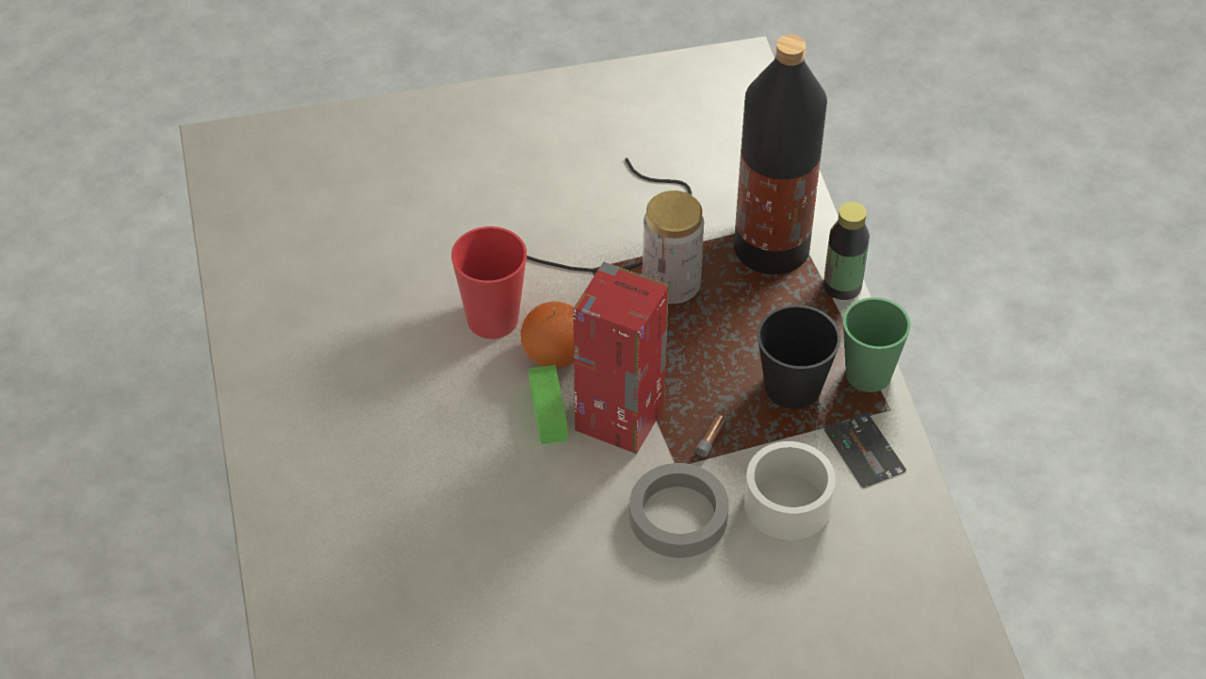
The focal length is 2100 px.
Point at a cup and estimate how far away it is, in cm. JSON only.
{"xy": [873, 341], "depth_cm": 229.9}
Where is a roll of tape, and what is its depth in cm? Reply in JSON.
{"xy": [673, 540], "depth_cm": 213.5}
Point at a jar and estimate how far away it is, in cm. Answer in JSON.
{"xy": [674, 243], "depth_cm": 228.4}
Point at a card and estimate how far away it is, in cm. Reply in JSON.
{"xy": [865, 450], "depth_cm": 223.6}
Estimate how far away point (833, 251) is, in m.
2.32
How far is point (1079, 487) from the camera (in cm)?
308.7
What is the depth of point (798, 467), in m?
2.20
